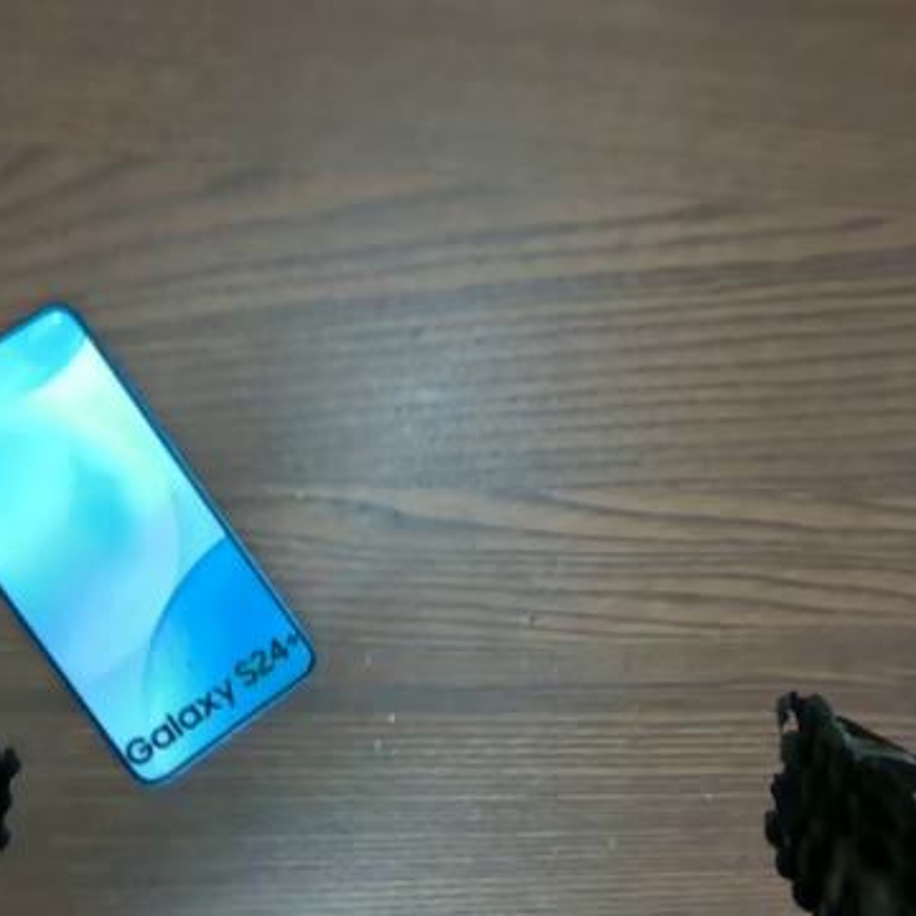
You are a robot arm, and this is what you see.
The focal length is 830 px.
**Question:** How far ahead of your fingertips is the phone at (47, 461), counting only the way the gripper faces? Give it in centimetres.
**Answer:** 18.1 cm.

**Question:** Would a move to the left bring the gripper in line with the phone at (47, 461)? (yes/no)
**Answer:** Yes.

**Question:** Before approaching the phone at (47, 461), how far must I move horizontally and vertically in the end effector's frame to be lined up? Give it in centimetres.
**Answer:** 11.9 cm to the left, 5.2 cm down.

